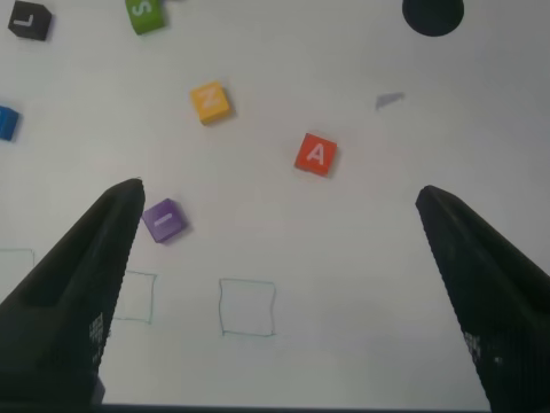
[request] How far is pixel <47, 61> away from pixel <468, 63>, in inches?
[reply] 16.2 inches
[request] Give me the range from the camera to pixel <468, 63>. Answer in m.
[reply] 0.368 meters
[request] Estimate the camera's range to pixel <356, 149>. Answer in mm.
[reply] 354 millimeters
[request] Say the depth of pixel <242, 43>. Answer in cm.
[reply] 36.3 centimeters
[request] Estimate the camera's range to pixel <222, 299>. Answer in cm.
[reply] 33.4 centimeters
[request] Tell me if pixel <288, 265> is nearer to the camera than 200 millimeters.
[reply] nope
